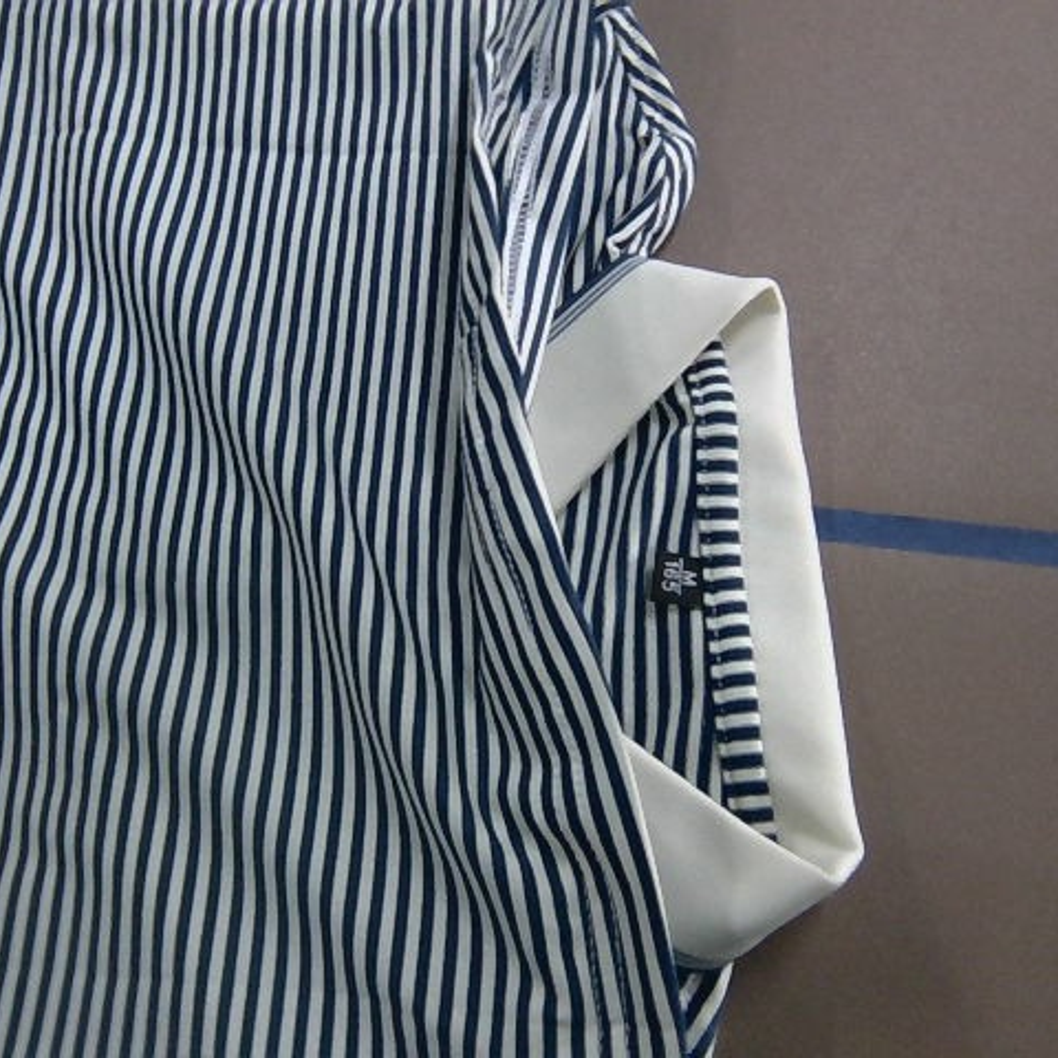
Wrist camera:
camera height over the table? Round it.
28 centimetres.
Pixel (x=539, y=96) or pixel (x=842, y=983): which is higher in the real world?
Pixel (x=539, y=96).
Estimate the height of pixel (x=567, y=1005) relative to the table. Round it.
2 centimetres.
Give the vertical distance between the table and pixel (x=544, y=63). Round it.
2 centimetres.
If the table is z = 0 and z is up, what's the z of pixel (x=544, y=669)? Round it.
3 centimetres.
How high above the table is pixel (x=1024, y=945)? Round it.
0 centimetres.
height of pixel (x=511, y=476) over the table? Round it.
4 centimetres.
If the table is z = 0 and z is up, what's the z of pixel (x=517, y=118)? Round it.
2 centimetres.
